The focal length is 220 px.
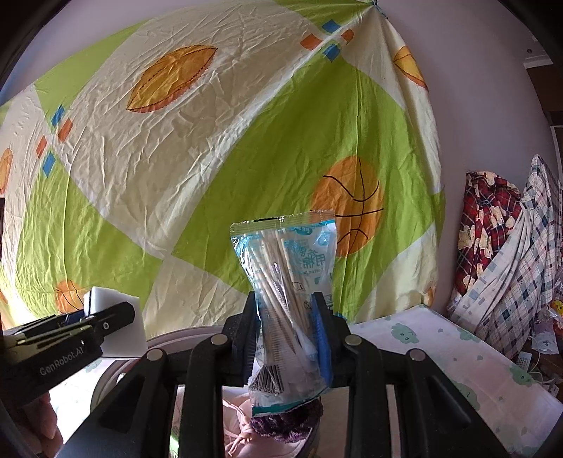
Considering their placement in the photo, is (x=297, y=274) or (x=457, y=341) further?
(x=457, y=341)

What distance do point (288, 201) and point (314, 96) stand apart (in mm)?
182

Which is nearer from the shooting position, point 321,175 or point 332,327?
point 332,327

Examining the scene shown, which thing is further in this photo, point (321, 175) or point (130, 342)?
point (321, 175)

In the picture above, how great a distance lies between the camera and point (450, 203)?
0.396m

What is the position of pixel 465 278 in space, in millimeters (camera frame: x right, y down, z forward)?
(453, 89, 393)

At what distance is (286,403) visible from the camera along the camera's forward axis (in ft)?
0.277

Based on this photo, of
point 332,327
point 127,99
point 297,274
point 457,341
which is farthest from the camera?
point 457,341

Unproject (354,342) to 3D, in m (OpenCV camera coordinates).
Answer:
(0.028, 0.039, 0.075)

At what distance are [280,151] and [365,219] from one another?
0.178 metres

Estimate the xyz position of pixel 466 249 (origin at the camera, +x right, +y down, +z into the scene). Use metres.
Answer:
(0.447, 0.017, 0.391)

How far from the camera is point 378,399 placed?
0.151ft

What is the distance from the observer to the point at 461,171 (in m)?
0.389

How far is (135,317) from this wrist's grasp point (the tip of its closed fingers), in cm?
12.8

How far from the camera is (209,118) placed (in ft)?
0.862

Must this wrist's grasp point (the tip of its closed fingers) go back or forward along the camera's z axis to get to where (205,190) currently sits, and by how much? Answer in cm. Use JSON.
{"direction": "forward", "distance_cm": 15.4}

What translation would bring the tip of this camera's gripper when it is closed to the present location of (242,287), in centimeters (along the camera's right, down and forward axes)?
(-6.9, 3.7, 21.7)

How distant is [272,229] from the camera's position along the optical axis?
0.451ft

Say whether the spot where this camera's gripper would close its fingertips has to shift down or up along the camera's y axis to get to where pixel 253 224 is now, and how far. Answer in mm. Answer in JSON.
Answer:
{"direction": "up", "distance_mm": 48}

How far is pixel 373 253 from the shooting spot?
0.360 meters

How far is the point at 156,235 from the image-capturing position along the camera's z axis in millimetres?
282

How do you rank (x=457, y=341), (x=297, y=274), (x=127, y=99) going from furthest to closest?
1. (x=457, y=341)
2. (x=127, y=99)
3. (x=297, y=274)

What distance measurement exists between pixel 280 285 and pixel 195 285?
0.266 metres

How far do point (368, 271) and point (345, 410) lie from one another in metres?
0.240

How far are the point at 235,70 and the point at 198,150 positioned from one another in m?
0.145

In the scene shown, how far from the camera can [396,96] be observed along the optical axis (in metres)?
0.300

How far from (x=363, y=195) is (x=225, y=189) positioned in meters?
0.220
